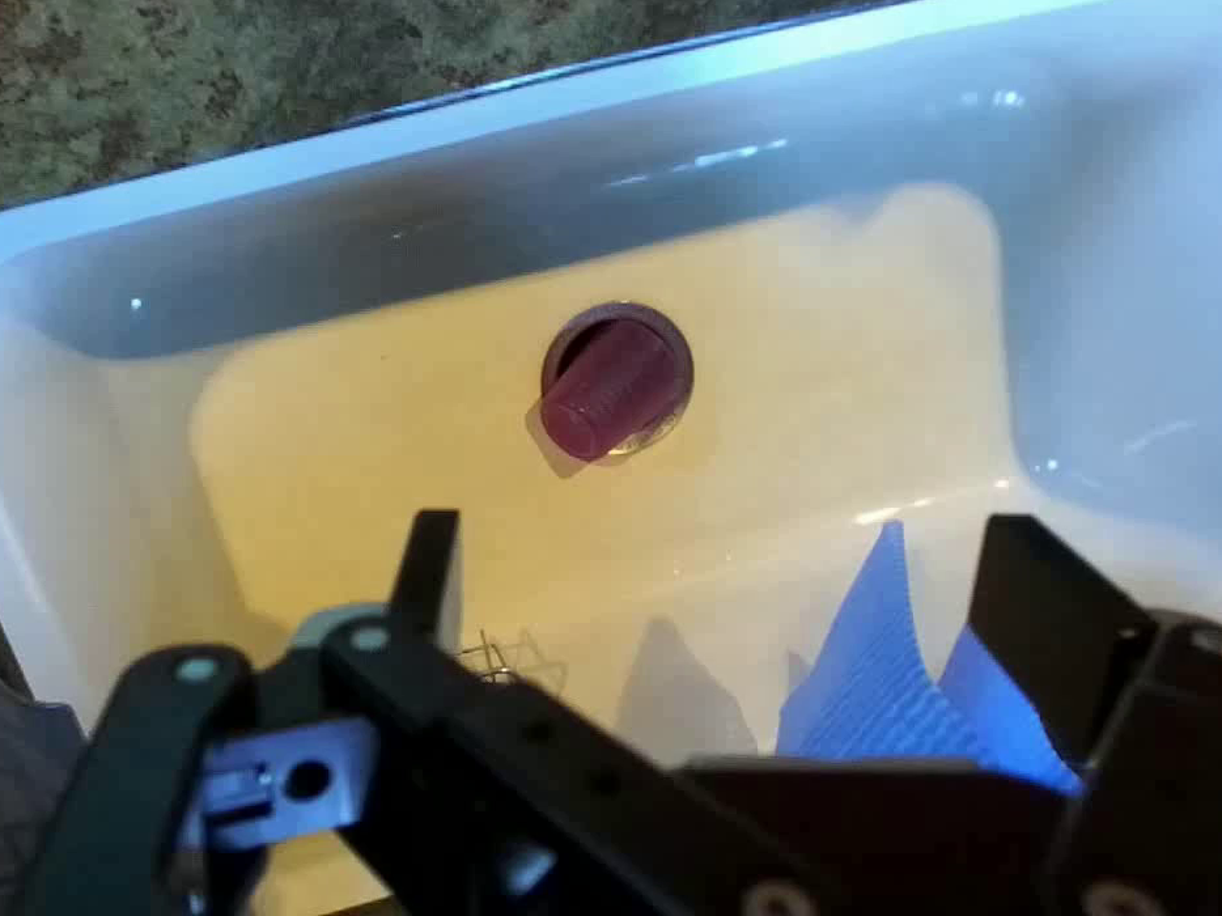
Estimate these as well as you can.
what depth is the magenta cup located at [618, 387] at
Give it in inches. The camera is 25.8 in from the magenta cup located at [618, 387].
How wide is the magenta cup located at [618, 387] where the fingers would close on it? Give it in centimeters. roughly 7.3 cm
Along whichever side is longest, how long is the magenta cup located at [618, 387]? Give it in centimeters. 10.5 cm, roughly.
